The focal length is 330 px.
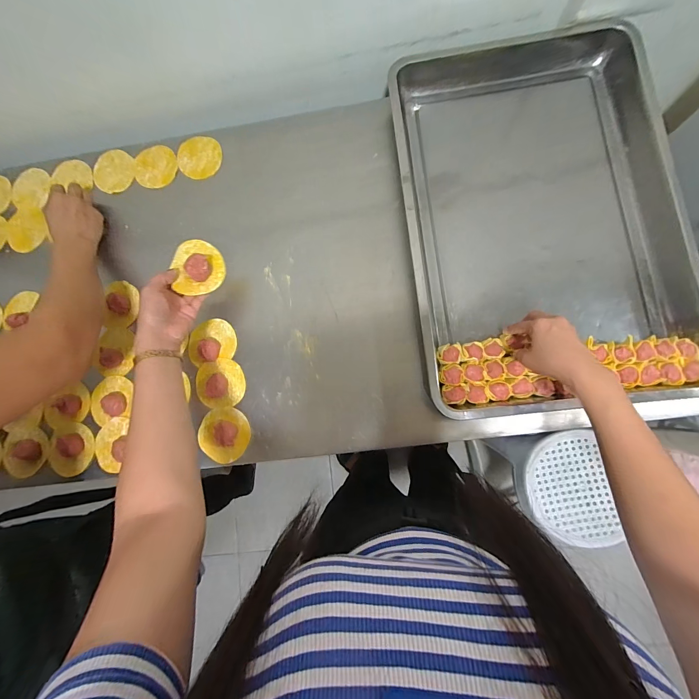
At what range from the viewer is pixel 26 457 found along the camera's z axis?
21.30 inches

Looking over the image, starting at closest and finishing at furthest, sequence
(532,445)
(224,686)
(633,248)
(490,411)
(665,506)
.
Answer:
(224,686) → (665,506) → (490,411) → (633,248) → (532,445)

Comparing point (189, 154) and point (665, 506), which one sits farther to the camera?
point (189, 154)

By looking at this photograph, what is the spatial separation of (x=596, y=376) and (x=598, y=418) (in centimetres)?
4.4

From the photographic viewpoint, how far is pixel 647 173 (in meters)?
0.496

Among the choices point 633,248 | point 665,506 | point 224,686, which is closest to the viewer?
point 224,686

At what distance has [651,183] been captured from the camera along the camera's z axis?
492mm

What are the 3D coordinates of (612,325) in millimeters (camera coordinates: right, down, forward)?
(399, -36, 495)

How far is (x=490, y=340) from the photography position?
48.0 centimetres

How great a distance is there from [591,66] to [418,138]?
1.017 ft

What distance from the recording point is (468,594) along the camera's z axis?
0.196 m

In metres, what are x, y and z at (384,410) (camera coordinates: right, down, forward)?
(0.056, 0.096, 0.517)

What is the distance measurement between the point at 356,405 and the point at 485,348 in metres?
0.212

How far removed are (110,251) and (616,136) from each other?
2.875 feet

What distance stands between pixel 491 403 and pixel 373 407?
0.572ft

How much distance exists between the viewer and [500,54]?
1.886 feet

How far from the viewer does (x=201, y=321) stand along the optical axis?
21.87 inches

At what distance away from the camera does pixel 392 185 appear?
56.1 centimetres

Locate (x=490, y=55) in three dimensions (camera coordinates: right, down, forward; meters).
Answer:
(0.248, -0.519, 0.575)

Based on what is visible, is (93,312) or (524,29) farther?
(524,29)

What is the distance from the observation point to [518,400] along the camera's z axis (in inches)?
18.63

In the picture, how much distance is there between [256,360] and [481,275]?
1.285 ft

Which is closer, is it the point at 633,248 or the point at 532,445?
the point at 633,248
